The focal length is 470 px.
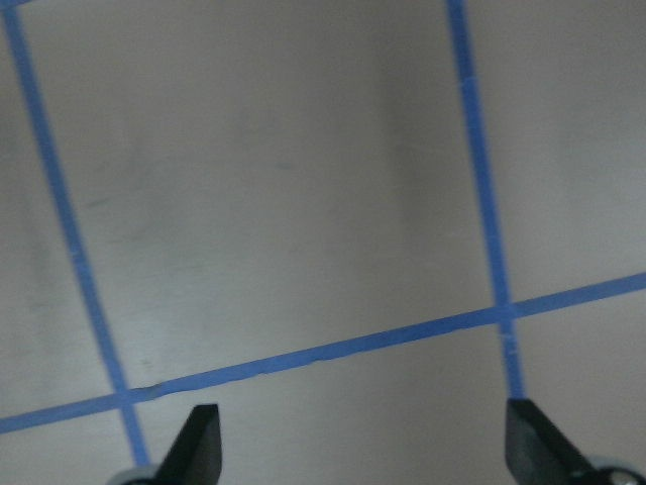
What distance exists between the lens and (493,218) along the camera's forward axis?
10.78 inches

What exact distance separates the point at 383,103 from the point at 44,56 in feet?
0.625

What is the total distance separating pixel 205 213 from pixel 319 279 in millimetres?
77

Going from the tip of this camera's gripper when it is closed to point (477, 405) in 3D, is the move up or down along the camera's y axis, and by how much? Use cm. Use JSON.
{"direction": "down", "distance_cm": 4.4}

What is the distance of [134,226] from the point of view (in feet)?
0.905

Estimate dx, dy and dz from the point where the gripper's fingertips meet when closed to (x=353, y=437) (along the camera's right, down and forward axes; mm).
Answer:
(6, 65, 137)

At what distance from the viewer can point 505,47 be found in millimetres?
258

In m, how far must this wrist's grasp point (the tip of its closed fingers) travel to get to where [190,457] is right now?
0.064

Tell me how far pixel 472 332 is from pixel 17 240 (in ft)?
0.912

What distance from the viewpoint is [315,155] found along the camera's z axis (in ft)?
0.880

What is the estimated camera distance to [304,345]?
0.942 feet

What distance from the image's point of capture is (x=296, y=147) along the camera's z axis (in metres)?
0.268

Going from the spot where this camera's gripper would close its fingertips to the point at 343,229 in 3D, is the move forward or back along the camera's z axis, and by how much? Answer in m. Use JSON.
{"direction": "forward", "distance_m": 0.115}

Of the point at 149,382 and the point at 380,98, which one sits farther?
the point at 149,382

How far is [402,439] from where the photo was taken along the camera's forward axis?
29.7 cm

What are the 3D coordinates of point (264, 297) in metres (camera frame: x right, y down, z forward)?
(-0.036, 0.033, 0.282)

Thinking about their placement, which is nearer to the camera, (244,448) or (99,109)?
(99,109)

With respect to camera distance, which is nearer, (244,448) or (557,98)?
(557,98)

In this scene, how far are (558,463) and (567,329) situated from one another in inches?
7.74

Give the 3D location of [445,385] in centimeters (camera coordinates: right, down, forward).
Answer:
(7.5, 8.9, 29.1)

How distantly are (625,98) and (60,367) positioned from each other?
1.214ft

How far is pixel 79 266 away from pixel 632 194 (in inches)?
12.90

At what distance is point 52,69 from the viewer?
0.261 meters

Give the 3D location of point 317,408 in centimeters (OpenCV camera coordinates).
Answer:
(-0.5, 10.4, 29.4)

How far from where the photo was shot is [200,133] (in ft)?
0.875
